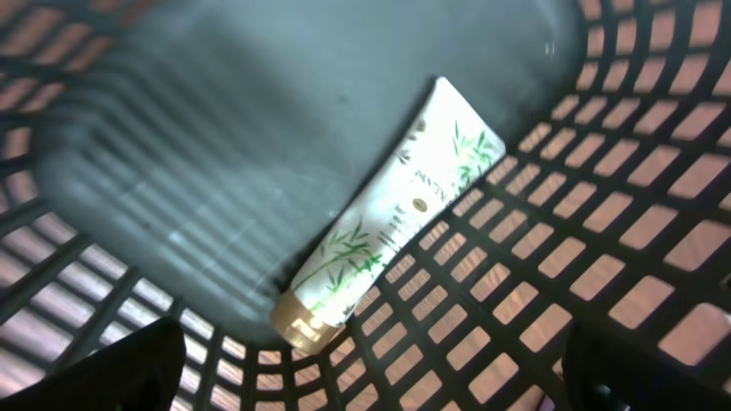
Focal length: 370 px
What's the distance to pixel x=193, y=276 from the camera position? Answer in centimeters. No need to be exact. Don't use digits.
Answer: twenty-seven centimetres
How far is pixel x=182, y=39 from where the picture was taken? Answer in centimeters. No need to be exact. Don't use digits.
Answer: twenty-three centimetres
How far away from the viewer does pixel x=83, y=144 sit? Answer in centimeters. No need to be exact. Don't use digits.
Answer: twenty-three centimetres
